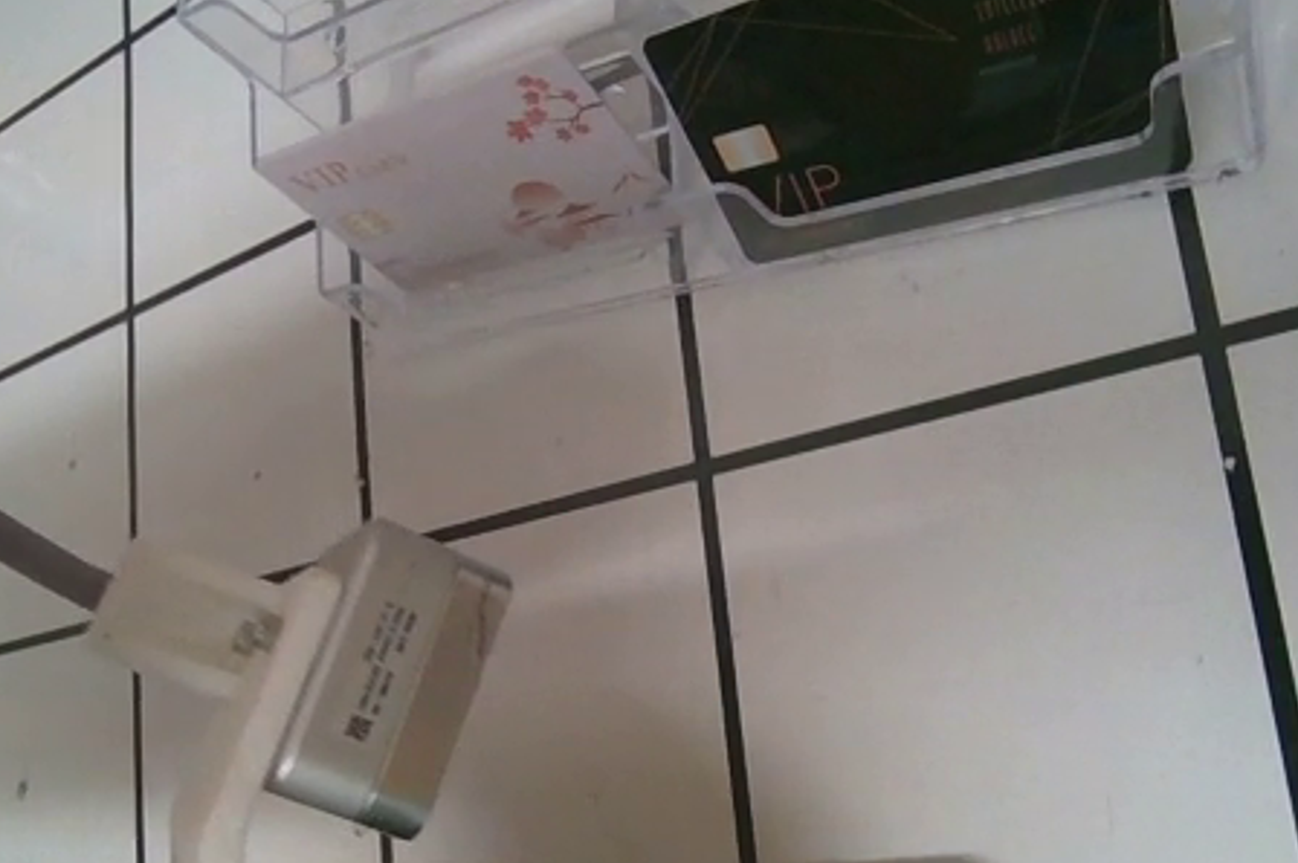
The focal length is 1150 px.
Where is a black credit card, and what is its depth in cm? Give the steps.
Pixel: (1006, 39)
Opposite edges: (682, 120), (1168, 9)
Size in the image = sqrt((1168 - 682)^2 + (120 - 9)^2) = 499 px
True size ≈ 8.3 cm
Depth = focal length * true size / size in the image = 1150 * 8.3 / 499 = 19.1 cm
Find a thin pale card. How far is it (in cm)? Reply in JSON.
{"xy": [485, 178], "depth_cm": 24.1}
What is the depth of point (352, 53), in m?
0.33
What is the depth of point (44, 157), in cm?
41.2
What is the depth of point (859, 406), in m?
0.23
